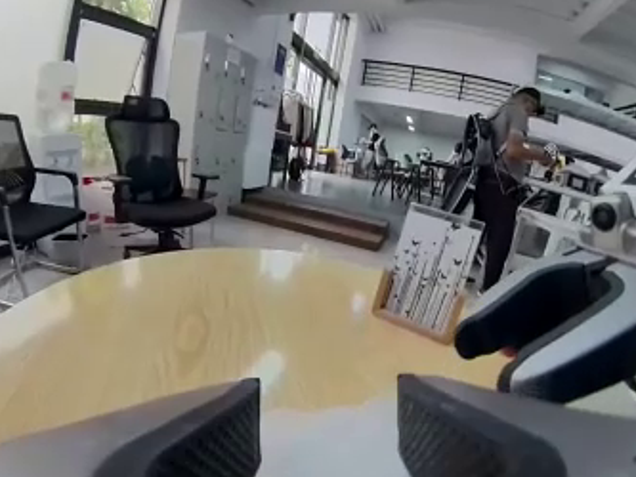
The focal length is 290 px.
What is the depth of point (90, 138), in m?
2.216
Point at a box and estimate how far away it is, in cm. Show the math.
Location: (430, 271)
Edge pixels: (394, 260), (465, 284)
Apparent size = sqrt((465 - 394)^2 + (284 - 260)^2) = 75 px
Actual size ≈ 8.8 cm
Depth = focal length * actual size / apparent size = 290 * 8.8 / 75 = 34.0 cm
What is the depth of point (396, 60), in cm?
436.9
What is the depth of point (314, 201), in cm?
373.6
